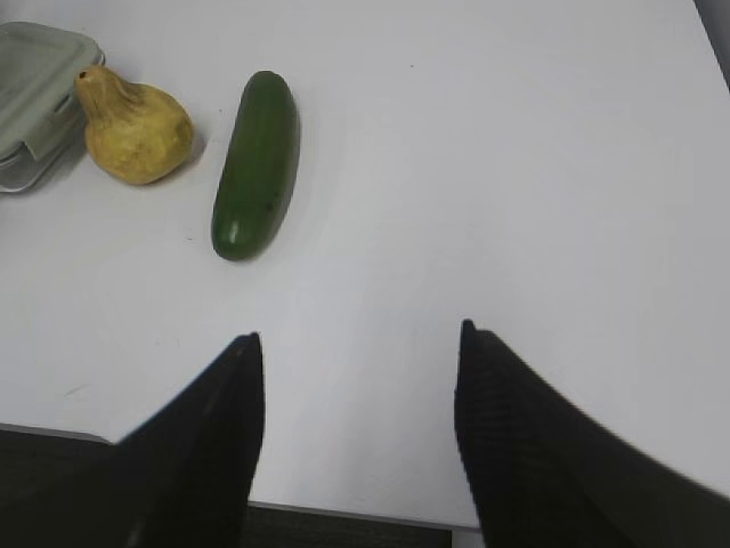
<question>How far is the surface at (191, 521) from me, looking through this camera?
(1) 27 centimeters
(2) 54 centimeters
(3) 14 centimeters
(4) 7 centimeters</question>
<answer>(4) 7 centimeters</answer>
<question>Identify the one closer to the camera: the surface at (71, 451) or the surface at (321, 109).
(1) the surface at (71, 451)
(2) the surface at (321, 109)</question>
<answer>(1) the surface at (71, 451)</answer>
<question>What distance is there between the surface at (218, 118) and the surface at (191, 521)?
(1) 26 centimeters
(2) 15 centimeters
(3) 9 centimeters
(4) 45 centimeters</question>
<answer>(4) 45 centimeters</answer>
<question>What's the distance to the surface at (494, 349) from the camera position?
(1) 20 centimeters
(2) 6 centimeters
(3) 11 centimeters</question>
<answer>(3) 11 centimeters</answer>
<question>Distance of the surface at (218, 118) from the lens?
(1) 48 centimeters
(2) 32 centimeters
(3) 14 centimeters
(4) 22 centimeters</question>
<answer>(1) 48 centimeters</answer>
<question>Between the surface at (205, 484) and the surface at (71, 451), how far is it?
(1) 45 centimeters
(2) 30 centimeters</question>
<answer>(2) 30 centimeters</answer>
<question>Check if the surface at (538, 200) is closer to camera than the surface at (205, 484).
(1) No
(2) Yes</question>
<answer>(1) No</answer>
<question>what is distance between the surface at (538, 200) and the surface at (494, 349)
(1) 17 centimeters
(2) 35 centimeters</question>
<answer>(2) 35 centimeters</answer>
